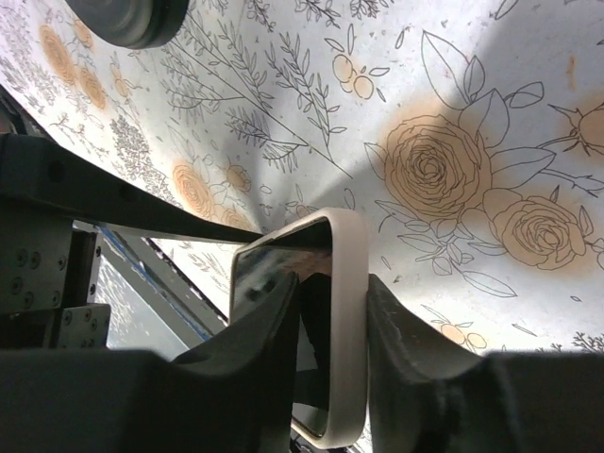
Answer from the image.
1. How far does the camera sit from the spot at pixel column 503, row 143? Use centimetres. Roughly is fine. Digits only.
12
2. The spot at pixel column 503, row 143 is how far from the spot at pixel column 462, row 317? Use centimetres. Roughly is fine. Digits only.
8
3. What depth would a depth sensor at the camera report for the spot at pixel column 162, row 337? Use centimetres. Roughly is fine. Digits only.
50
